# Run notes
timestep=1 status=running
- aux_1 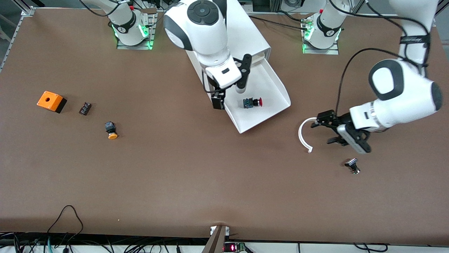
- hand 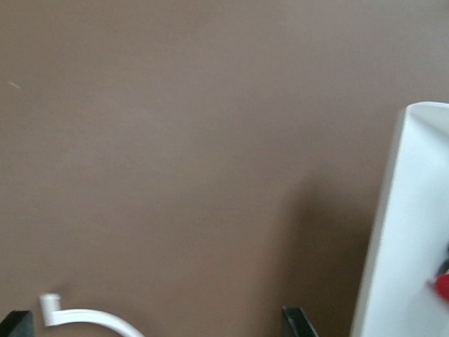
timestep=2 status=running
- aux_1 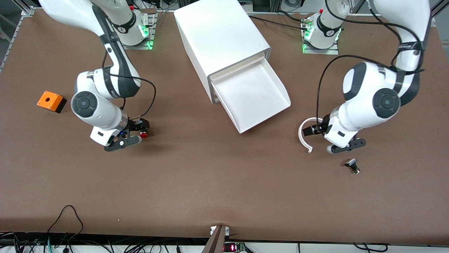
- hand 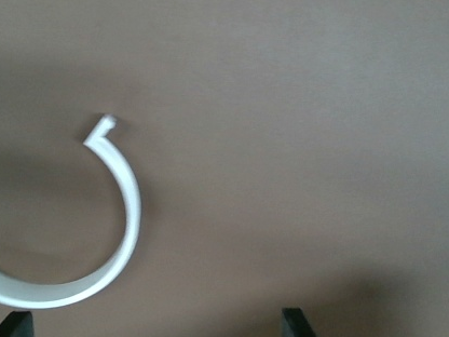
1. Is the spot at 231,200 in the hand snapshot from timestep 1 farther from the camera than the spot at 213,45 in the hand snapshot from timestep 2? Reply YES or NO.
YES.
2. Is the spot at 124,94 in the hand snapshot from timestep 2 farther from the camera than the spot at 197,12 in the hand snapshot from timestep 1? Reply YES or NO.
NO.
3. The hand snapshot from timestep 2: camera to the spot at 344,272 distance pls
15.6 inches.
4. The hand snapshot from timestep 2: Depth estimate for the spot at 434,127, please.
14.7 inches.
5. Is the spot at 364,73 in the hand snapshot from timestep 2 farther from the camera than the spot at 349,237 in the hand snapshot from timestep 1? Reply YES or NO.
NO.
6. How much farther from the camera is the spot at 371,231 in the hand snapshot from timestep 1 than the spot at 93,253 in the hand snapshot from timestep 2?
7.1 inches.
